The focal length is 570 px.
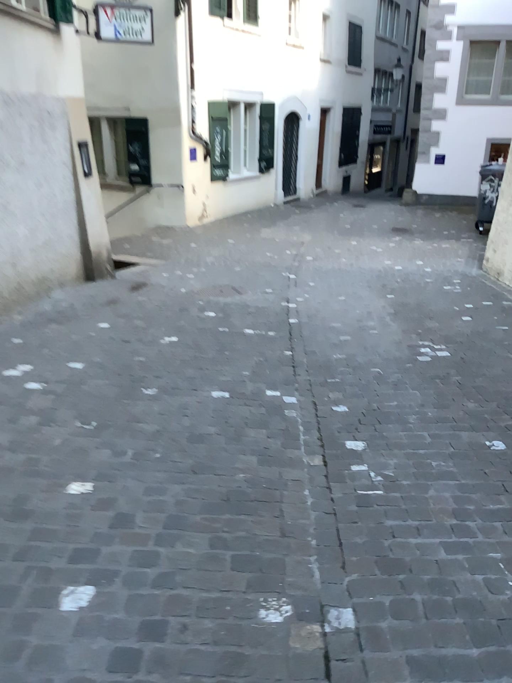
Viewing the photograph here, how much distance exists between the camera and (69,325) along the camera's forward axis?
4957 millimetres

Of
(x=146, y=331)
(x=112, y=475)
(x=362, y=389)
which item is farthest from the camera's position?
(x=146, y=331)

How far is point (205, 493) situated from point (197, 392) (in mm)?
1211

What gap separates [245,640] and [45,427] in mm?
1719

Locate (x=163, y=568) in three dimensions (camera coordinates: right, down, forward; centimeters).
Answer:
(-31, 78, 190)

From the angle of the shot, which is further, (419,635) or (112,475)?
(112,475)

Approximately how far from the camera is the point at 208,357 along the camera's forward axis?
4.24 meters

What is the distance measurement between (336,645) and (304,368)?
257 cm

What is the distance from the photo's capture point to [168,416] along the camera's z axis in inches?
124

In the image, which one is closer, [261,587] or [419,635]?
[419,635]

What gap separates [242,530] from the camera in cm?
213

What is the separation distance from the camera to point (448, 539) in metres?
2.09

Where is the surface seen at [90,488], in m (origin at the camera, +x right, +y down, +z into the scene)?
(-0.68, 0.64, 2.36)

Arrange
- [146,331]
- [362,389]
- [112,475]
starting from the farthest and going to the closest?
[146,331] → [362,389] → [112,475]

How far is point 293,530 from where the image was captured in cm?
214

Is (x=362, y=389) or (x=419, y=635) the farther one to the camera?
(x=362, y=389)

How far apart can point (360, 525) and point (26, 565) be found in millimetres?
1199

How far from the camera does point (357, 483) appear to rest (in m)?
2.50

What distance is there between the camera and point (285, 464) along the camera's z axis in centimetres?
268

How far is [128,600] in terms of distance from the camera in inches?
68.7

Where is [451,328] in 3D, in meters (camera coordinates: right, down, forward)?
(1.72, -0.05, 4.99)

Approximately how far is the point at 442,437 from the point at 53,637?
2.09 m

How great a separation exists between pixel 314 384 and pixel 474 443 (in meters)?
1.16
